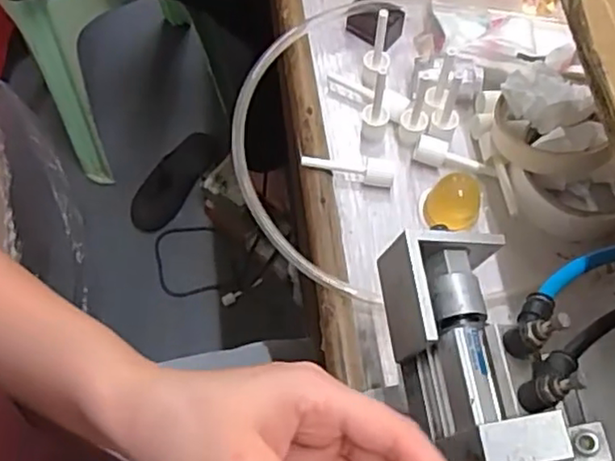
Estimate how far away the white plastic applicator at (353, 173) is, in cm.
43.9
